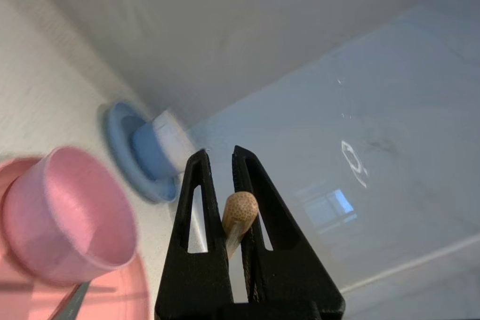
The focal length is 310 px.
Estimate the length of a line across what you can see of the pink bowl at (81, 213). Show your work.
Actual size ≈ 10.4 cm
Endpoints: (20, 260), (118, 186)
Apparent size = √((118 - 20)² + (260 - 186)²) = 123 px
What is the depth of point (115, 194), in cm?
29.0
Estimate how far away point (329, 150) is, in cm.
50.4
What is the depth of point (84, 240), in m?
0.270
